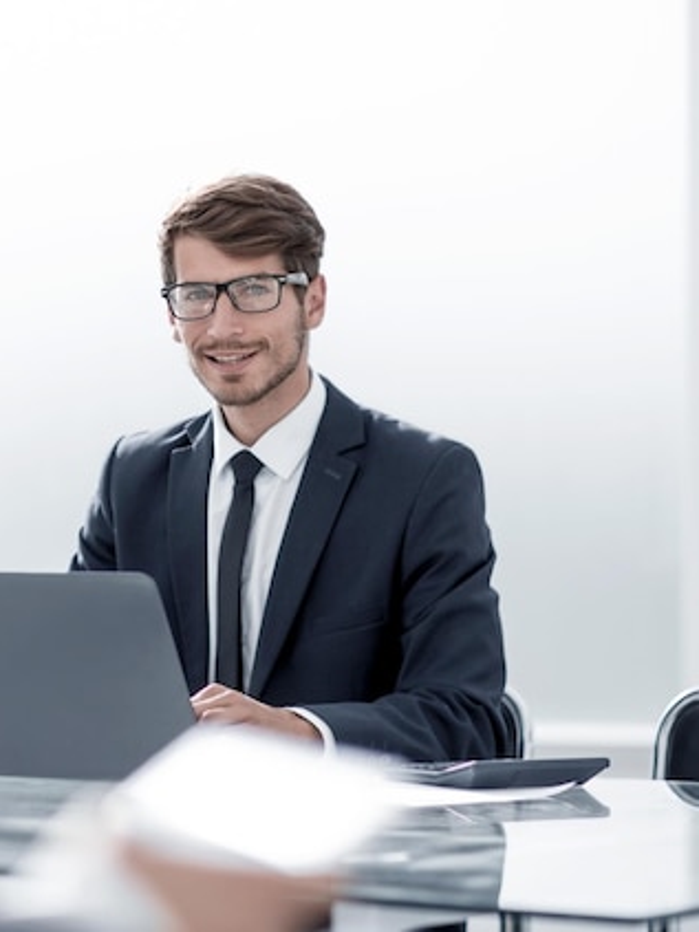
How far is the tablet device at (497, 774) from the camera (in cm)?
239.1
